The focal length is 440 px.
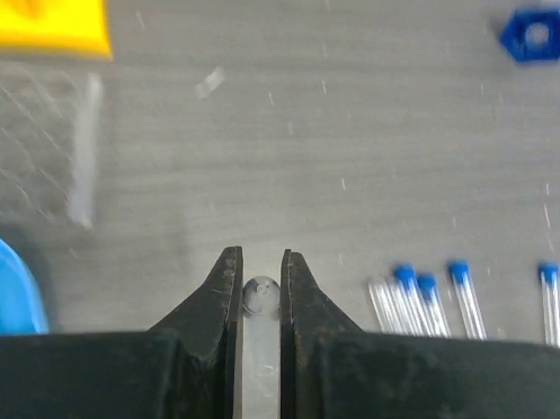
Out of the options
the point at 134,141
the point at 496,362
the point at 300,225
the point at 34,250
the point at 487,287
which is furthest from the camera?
the point at 487,287

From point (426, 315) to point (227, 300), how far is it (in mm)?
264

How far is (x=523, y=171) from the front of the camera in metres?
0.385

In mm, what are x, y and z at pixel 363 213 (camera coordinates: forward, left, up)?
(317, -59, -3)

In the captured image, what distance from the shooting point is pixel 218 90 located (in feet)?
0.926

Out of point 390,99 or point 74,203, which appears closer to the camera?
point 74,203

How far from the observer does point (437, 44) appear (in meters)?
0.360

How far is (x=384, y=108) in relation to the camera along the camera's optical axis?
1.093ft

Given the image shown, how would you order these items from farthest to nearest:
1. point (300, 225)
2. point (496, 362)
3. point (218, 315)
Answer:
point (300, 225) → point (218, 315) → point (496, 362)

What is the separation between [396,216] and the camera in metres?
0.328

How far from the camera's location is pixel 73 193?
242 mm

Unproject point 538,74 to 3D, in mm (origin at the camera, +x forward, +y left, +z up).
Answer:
(404, -234, 122)

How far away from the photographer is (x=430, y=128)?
349 mm

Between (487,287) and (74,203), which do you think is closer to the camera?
(74,203)

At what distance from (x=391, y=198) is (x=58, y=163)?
0.224m

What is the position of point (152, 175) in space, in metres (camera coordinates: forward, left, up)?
(0.261, 0.076, 0.020)

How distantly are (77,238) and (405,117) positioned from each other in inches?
9.68

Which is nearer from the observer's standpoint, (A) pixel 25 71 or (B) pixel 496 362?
(B) pixel 496 362

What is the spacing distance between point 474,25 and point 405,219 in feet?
0.611

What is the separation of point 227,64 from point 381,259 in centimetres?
17.2

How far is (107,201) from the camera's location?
249 millimetres

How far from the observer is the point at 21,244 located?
0.230 metres

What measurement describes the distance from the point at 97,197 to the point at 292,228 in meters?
0.123
